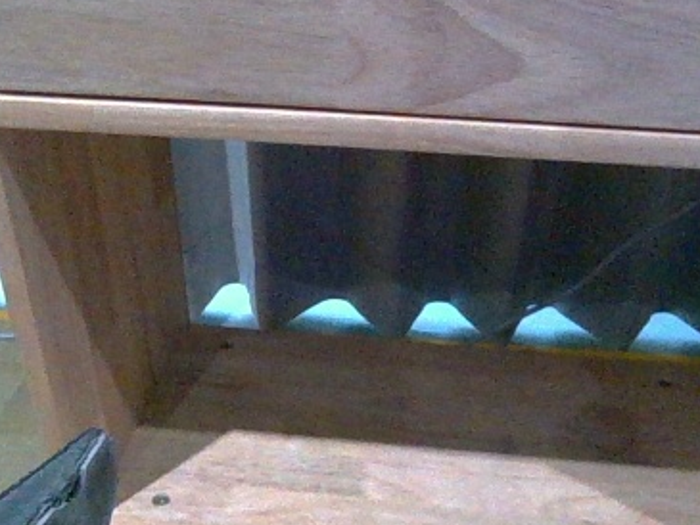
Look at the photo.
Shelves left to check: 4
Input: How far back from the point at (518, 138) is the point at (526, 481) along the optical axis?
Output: From the viewpoint, the point at (526, 481) is farther than the point at (518, 138) by approximately 0.261m.
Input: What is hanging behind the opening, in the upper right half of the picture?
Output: It is a dark curtain hanging in folds.
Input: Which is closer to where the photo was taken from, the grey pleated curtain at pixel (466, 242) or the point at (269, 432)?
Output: Between the grey pleated curtain at pixel (466, 242) and the point at (269, 432), the one more in the foreground is the point at (269, 432).
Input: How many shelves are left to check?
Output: 4 shelves
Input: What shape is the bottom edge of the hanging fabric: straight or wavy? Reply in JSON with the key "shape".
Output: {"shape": "wavy"}
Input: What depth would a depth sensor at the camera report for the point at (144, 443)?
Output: The estimated depth of the point at (144, 443) from the camera is 0.659m.
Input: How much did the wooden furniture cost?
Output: I can't tell the price of the wooden furniture from the photo.
